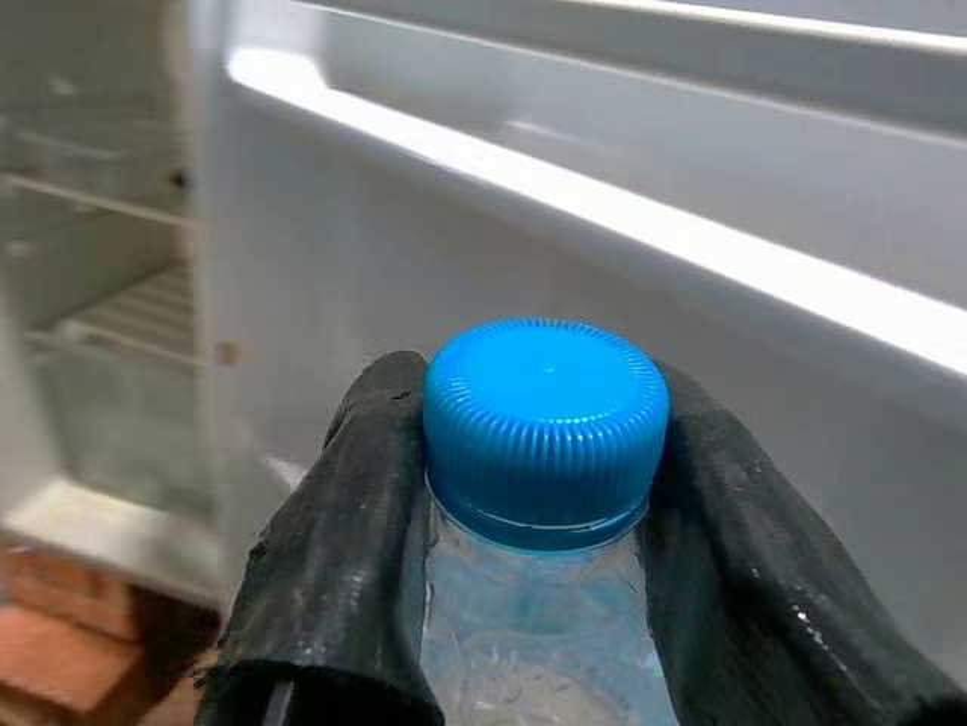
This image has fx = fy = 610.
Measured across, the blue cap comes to 28 mm.
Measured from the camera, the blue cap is 67 mm away.
